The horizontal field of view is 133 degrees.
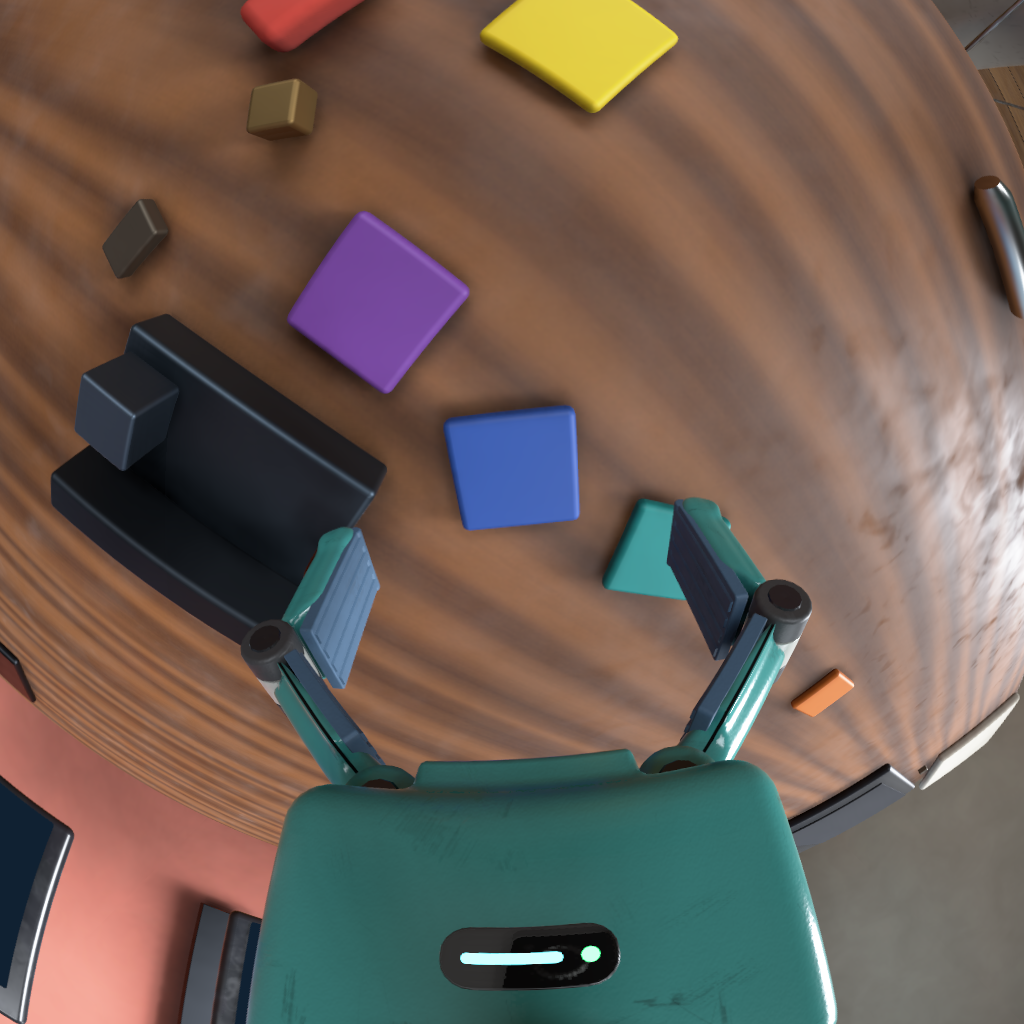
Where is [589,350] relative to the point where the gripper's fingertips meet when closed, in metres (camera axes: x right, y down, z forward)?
(0.025, -0.067, 0.011)

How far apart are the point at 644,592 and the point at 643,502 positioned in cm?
4.8

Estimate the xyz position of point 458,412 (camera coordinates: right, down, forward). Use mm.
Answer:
(-20, -37, 159)

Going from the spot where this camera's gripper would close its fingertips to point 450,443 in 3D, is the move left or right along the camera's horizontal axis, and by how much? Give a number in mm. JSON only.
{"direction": "left", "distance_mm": 25}

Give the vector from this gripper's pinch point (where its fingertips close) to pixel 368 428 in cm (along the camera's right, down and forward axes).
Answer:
(-5.7, -4.2, 2.6)

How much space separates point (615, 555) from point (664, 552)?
0.86 inches

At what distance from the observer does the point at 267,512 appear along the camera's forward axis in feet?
0.503

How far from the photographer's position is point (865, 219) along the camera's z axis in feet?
0.360

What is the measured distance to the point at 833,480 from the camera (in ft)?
0.576

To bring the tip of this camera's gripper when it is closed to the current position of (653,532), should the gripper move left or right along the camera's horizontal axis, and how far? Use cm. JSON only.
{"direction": "right", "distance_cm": 5.7}

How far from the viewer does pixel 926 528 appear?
19.4cm

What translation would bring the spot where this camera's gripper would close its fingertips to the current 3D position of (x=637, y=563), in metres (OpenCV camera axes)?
(0.053, 0.013, 0.053)

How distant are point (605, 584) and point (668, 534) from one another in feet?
0.122

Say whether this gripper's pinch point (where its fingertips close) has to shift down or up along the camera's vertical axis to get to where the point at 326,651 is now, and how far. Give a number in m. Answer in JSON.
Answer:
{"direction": "down", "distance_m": 0.024}

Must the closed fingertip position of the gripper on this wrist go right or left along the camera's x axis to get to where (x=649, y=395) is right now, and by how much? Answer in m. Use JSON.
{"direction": "right", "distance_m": 0.049}

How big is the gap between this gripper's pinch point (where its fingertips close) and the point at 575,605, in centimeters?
9.0

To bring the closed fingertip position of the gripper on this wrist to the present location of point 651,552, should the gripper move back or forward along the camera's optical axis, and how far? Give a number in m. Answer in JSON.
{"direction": "forward", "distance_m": 0.050}

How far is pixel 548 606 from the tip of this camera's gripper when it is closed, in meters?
0.087

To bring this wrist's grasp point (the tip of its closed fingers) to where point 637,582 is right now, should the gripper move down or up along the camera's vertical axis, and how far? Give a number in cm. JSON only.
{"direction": "down", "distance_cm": 2.2}

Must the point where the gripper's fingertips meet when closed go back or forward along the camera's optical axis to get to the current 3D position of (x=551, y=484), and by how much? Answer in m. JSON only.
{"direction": "forward", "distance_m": 0.031}
